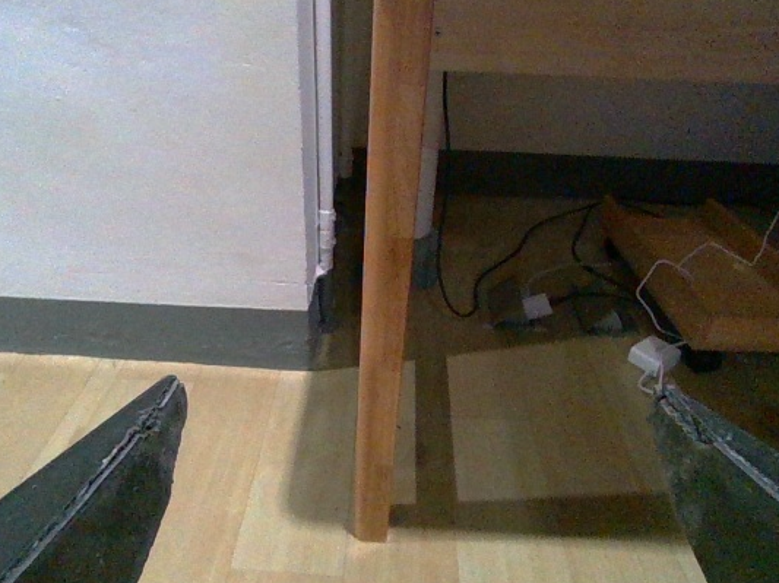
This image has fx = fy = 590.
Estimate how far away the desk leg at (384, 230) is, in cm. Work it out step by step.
Physical size ≈ 3.7 cm
Edge pixels: (365, 229), (415, 232)
Apparent size = √((415 - 365)² + (232 - 229)²) = 50 px
Depth = focal length × physical size / apparent size = 590 × 3.7 / 50 = 43.7 cm
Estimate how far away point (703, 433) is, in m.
0.087
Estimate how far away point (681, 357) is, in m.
0.957
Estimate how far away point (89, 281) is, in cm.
83.4
